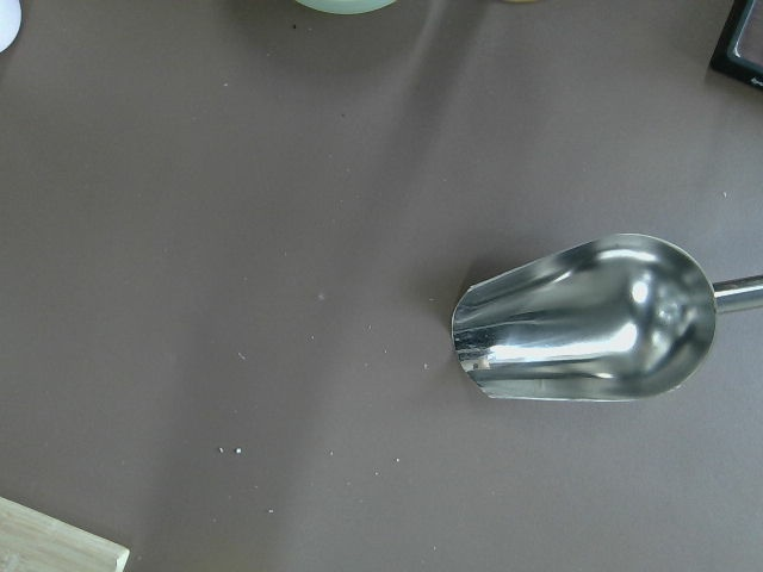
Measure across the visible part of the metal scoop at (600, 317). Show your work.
True size ≈ 15.1 cm
Edges: (452, 317), (715, 317)
Size in the image = 715 − 452 = 263 px
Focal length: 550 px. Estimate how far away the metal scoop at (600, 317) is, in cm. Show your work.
Distance from the camera = focal length × true size / size in the image = 550 × 15.1 / 263 = 31.6 cm
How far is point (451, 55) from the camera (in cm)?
35.7
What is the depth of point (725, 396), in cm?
35.9
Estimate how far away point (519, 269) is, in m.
0.34
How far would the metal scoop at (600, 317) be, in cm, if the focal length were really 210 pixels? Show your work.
Distance from the camera = focal length × true size / size in the image = 210 × 15.1 / 263 = 12.1 cm
